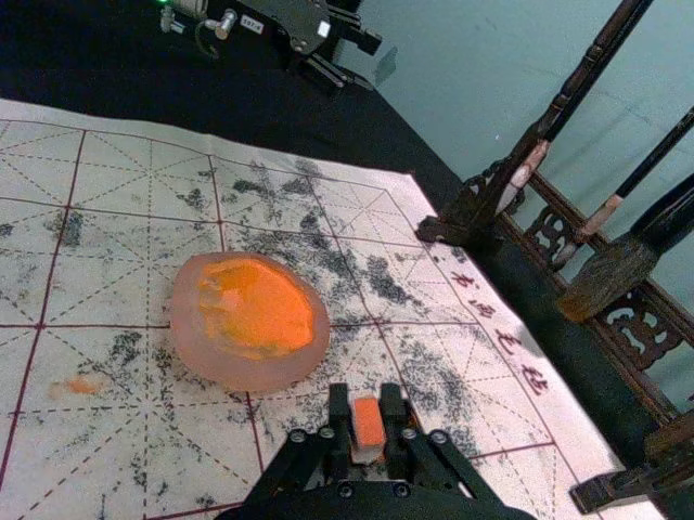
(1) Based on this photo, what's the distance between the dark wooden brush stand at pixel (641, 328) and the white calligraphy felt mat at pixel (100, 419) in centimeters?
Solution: 31.7
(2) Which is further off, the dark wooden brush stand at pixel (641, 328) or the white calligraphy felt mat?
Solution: dark wooden brush stand
